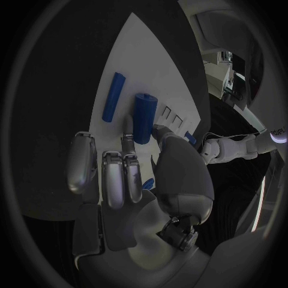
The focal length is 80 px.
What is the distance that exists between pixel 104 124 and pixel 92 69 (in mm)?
63

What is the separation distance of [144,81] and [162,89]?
4.2 cm

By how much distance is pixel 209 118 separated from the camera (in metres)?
0.403

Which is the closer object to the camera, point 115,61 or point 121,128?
point 115,61

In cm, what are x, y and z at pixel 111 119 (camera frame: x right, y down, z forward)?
(-4.0, -2.4, 9.8)

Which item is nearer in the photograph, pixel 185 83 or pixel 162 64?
pixel 162 64

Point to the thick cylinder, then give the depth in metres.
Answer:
[143,117], 0.107 metres

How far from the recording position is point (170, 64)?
0.115 m

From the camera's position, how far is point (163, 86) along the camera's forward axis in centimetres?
13.0

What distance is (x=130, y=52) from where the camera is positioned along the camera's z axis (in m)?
0.078

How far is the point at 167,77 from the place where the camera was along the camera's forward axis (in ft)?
0.411

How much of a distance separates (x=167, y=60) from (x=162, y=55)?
15mm

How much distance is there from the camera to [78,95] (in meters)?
0.075

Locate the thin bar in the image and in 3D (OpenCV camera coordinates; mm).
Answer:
(113,96), at (-34, -42, 84)

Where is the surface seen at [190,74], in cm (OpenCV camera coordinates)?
(11.7, -13.3, 15.1)

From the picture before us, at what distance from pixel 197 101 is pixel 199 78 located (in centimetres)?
6.2

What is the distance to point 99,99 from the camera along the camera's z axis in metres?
0.090

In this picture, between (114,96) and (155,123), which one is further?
(155,123)

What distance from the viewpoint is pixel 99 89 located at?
84 millimetres
